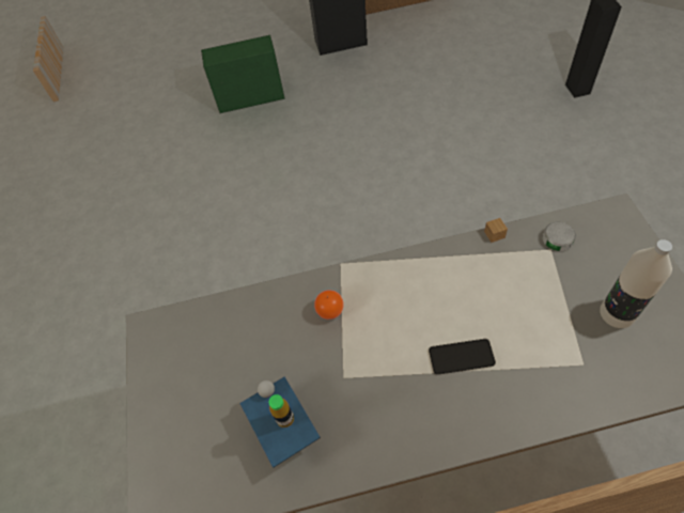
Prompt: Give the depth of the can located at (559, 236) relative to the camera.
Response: 1.56 m

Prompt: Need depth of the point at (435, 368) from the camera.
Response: 1.40 m

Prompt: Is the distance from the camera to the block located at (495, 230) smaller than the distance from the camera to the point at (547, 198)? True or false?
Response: True

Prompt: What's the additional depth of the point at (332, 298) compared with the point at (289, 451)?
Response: 0.21 m

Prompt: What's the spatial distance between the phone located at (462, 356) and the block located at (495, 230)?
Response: 0.39 m

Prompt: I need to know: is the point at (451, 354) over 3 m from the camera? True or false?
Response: False

